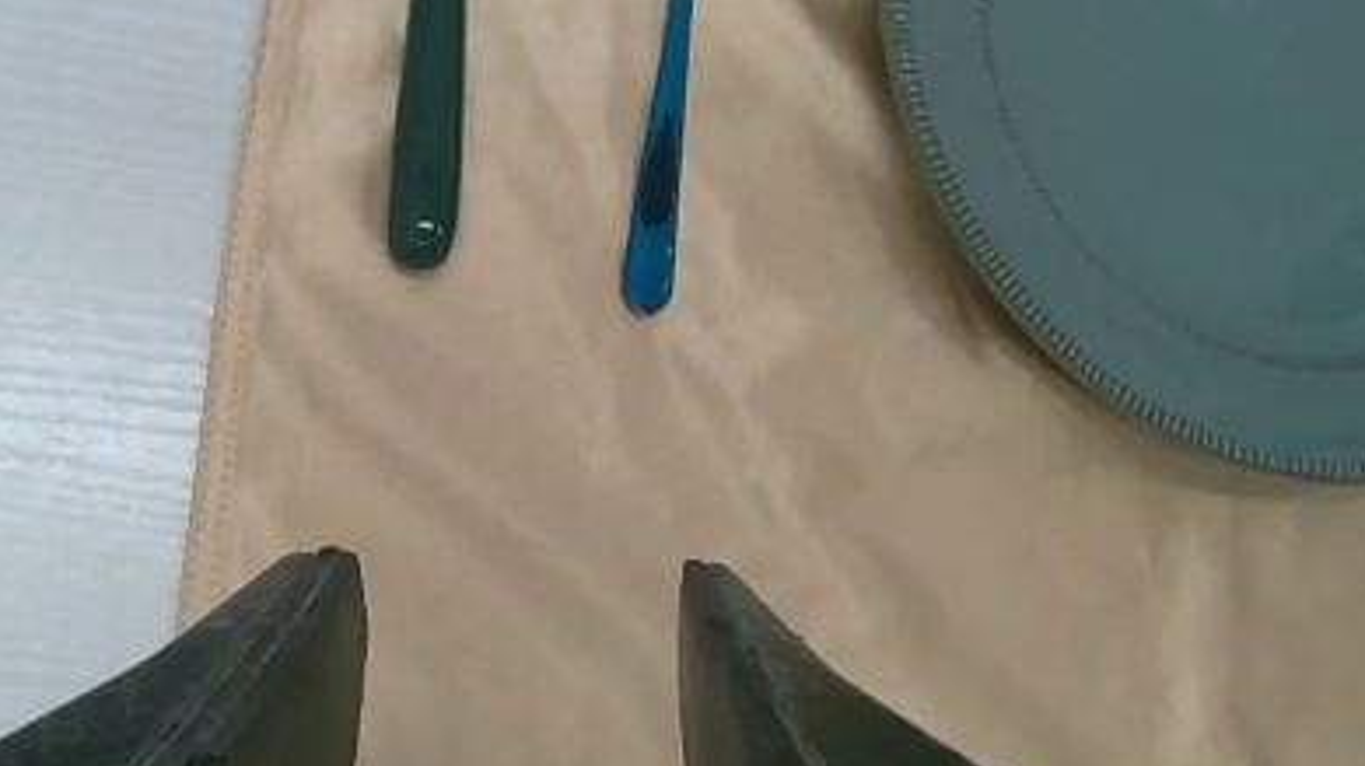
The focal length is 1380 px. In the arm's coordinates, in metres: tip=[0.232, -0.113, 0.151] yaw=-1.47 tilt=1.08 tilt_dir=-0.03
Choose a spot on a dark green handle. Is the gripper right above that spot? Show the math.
Dark green handle: at (432, 92)
Spot straight below the gripper: (395, 619)
Offset right in the picture ≈ 0.004 m
Offset up in the picture ≈ 0.111 m
Picture right, in the arm's axes = (cos(yaw), sin(yaw)) = (cos(-1.47), sin(-1.47)) = (0.101, -0.995)
Picture up, in the arm's axes = (-sin(yaw), cos(yaw)) = (0.995, 0.101)
Move = offset right · picture right + offset up · picture up = 0.004 · (0.101, -0.995) + 0.111 · (0.995, 0.101) = (0.111, 0.007) m
New position = tip + move = (0.232, -0.113) + (0.111, 0.007) = (0.343, -0.106) m
Length of the move = √(0.111² + 0.007²) = 0.111 m
Lined up (within 0.02 m)? 0.111 ≥ 0.02, so no
